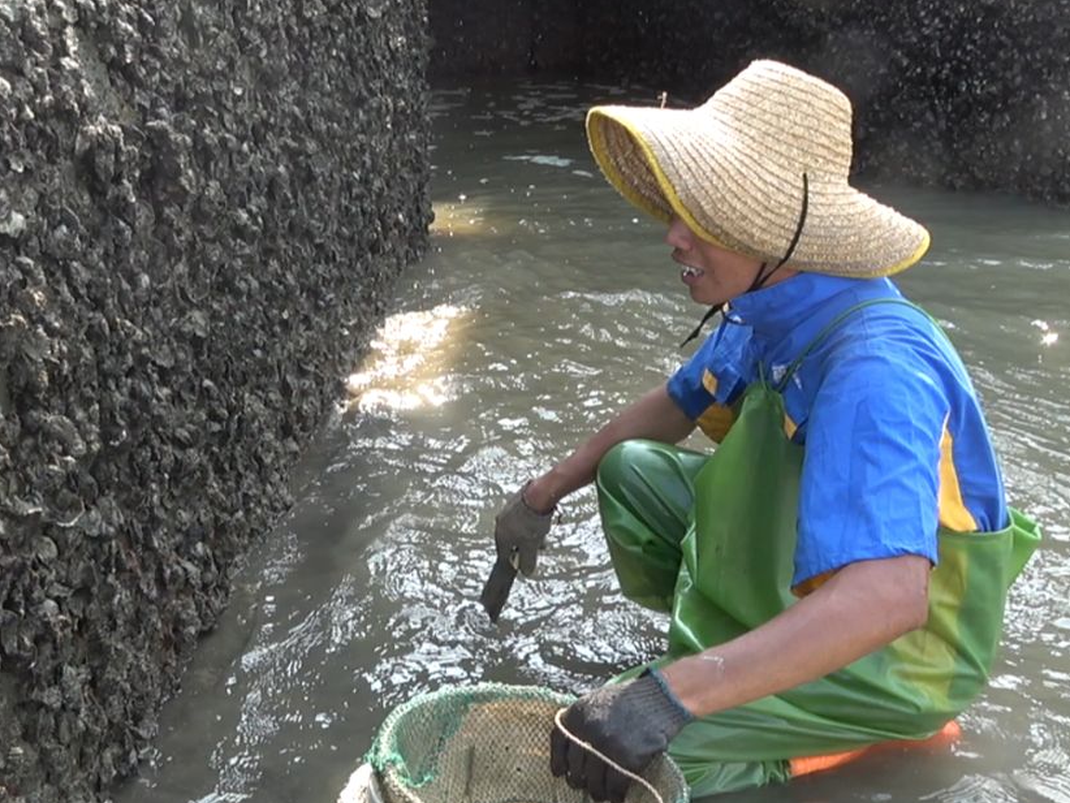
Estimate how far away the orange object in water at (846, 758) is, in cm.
291.8
